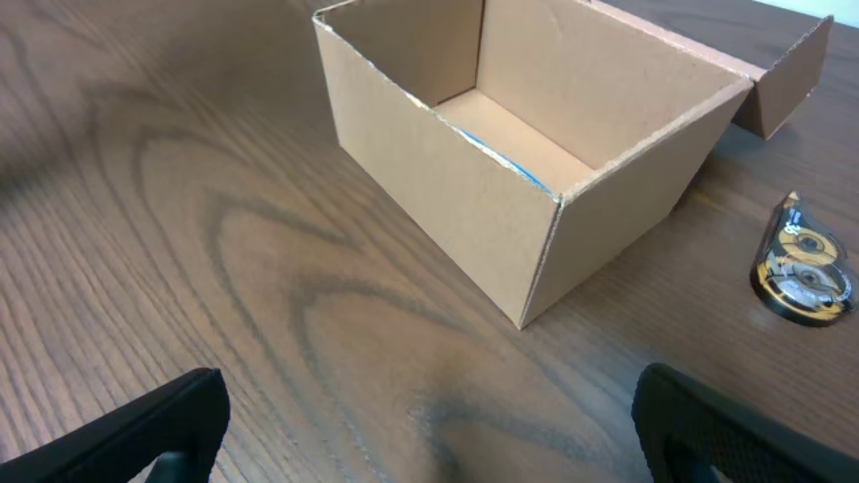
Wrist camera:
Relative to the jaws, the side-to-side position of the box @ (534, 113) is 3.2 inches right.
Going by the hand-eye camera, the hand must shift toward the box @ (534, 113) up.
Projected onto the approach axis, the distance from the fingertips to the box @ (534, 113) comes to 10.6 inches.
